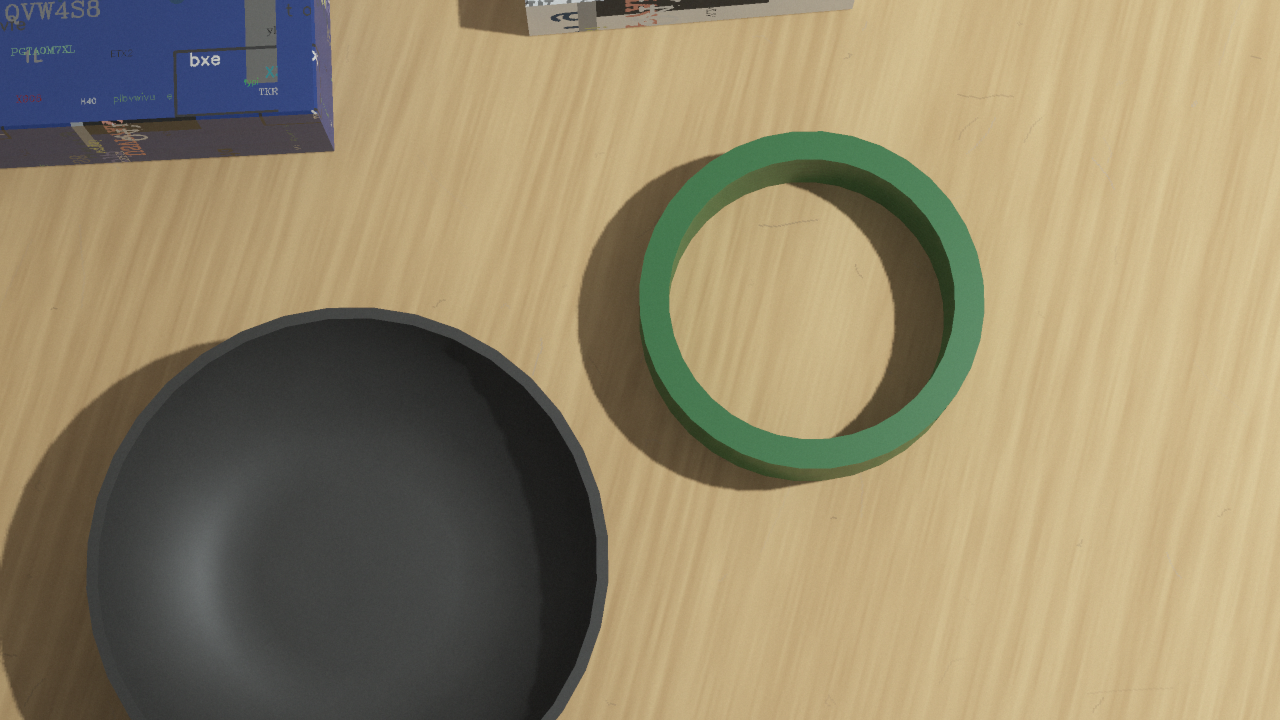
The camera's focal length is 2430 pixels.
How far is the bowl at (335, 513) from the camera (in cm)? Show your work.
True size: about 13.1 cm
Endpoints: (94, 513), (603, 513)
Size in the image = 603 - 94 = 509 px
Depth = focal length * true size / size in the image = 2430 * 13.1 / 509 = 62.5 cm
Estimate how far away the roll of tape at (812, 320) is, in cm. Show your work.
True size: about 9.4 cm
Endpoints: (812, 131), (812, 480)
Size in the image = 480 - 131 = 349 px
Depth = focal length * true size / size in the image = 2430 * 9.4 / 349 = 65.4 cm
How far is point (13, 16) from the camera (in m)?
0.645
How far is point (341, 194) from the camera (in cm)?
67.6
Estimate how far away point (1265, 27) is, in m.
0.685
